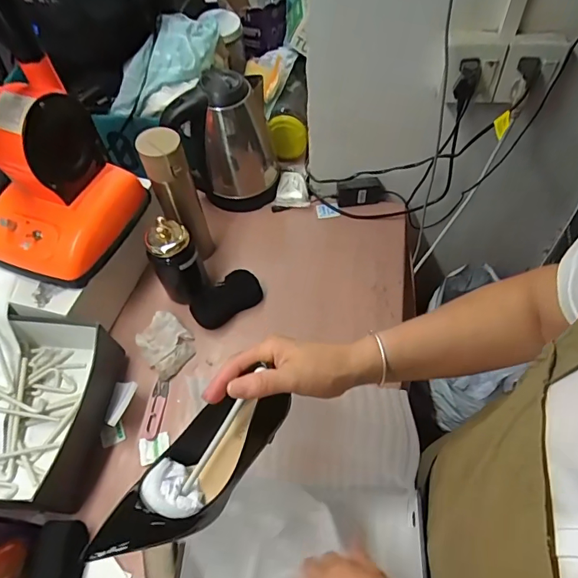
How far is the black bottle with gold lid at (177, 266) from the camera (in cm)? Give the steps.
Edge pixels: (155, 221), (195, 297)
Real size across the line of sight ≈ 14.4 cm
Size in pixels = √((195 − 155)² + (297 − 221)²) = 86 px
Focal length ≈ 440 px
Distance = focal length × real size ÷ size in pixels = 440 × 14.4 ÷ 86 = 73.7 cm
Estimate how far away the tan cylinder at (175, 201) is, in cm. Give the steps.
Edge pixels: (153, 127), (203, 259)
Real size across the line of sight ≈ 23.7 cm
Size in pixels = √((203 − 153)² + (259 − 127)²) = 141 px
Distance = focal length × real size ÷ size in pixels = 440 × 23.7 ÷ 141 = 74.0 cm
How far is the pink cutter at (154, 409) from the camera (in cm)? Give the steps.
Edge pixels: (164, 381), (147, 440)
Real size across the line of sight ≈ 9.7 cm
Size in pixels = √((164 − 147)² + (440 − 381)²) = 61 px
Distance = focal length × real size ÷ size in pixels = 440 × 9.7 ÷ 61 = 70.0 cm
